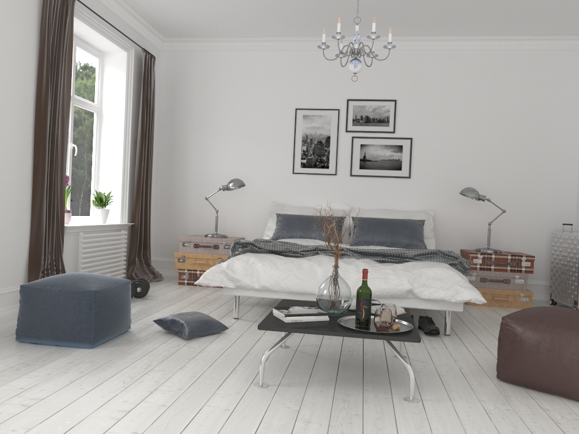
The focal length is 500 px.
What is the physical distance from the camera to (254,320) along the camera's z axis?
4096mm

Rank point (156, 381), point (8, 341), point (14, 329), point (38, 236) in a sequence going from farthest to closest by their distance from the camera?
point (38, 236), point (14, 329), point (8, 341), point (156, 381)

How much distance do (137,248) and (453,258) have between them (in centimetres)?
351

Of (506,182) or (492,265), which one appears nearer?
(492,265)

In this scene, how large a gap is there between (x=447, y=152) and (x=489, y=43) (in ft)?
4.45

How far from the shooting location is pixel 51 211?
14.0ft

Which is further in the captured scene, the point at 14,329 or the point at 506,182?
the point at 506,182

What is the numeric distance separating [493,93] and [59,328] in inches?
205

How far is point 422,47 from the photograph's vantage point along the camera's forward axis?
236 inches

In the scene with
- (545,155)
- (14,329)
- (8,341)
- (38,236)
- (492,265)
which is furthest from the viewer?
(545,155)

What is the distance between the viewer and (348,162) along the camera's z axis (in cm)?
614

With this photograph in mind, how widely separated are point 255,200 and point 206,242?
3.15ft

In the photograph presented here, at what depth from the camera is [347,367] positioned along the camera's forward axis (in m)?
2.95

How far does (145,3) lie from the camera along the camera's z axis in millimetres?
5292

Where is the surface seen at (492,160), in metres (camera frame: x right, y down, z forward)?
(2.38, -0.67, 5.89)

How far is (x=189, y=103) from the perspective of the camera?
6430 mm

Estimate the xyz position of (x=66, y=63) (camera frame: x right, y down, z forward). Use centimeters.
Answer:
(-193, -133, 435)

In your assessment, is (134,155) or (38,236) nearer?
(38,236)

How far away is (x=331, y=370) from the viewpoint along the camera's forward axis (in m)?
2.87

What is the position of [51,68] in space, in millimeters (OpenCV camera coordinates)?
(-1986, -1237, 4179)

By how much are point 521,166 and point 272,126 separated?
299cm

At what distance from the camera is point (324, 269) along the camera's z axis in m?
3.89

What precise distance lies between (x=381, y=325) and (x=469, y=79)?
4.36 metres
